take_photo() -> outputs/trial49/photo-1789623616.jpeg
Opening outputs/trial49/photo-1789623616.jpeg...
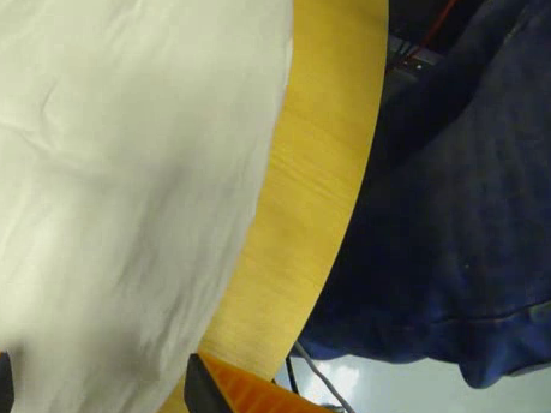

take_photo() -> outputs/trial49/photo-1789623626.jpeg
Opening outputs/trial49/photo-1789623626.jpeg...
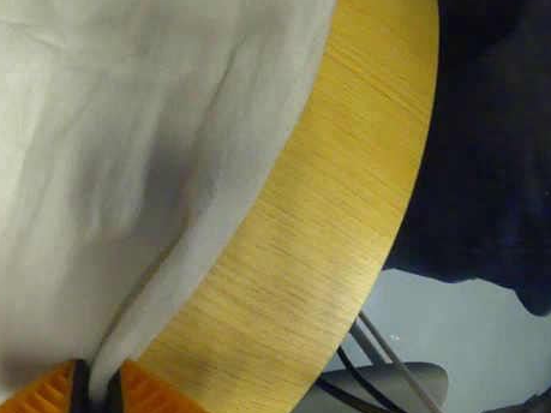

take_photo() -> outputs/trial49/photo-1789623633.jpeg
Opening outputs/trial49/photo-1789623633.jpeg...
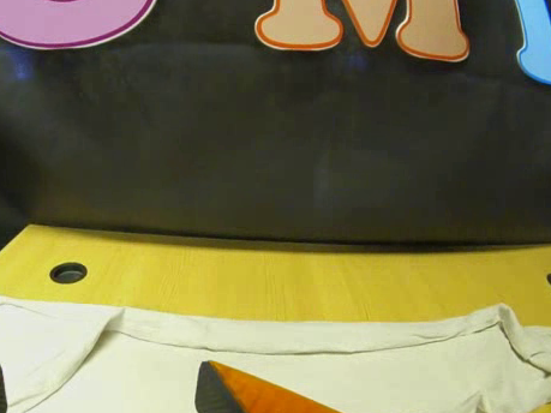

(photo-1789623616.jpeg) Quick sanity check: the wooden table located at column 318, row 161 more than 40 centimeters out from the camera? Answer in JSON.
{"result": false}
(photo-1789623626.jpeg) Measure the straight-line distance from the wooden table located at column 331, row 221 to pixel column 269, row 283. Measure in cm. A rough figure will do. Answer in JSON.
{"result_cm": 4}
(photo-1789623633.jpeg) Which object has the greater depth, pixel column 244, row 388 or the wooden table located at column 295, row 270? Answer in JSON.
{"result": "wooden table located at column 295, row 270"}
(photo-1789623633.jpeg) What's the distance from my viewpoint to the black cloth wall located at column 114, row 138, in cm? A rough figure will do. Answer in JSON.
{"result_cm": 48}
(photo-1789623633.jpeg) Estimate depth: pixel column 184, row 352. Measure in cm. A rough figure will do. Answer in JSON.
{"result_cm": 38}
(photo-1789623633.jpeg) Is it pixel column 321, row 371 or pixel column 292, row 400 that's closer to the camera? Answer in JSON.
{"result": "pixel column 292, row 400"}
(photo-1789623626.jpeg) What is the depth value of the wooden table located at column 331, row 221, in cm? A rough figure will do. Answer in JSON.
{"result_cm": 15}
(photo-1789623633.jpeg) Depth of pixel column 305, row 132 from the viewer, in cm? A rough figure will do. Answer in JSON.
{"result_cm": 50}
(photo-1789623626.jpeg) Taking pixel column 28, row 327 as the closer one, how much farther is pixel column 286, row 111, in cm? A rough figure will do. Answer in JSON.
{"result_cm": 4}
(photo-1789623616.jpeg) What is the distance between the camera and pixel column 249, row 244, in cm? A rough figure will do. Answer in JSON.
{"result_cm": 18}
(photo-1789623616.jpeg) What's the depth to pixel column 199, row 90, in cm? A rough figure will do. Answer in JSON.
{"result_cm": 21}
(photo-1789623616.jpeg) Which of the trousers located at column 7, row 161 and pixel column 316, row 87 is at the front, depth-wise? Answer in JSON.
{"result": "trousers located at column 7, row 161"}
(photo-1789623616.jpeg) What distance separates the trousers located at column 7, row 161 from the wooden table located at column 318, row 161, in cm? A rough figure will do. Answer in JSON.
{"result_cm": 16}
